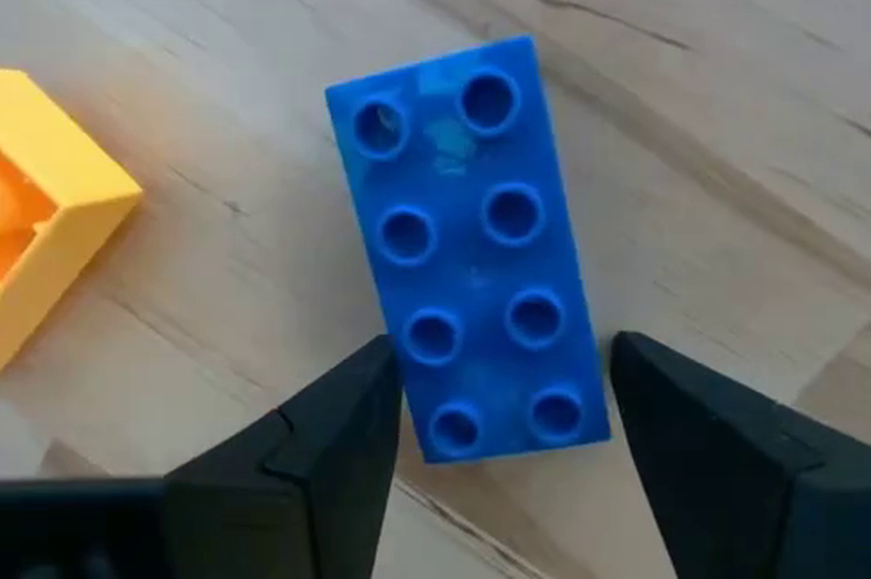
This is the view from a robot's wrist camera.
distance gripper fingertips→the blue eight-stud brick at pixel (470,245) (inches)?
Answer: about 1.2 in
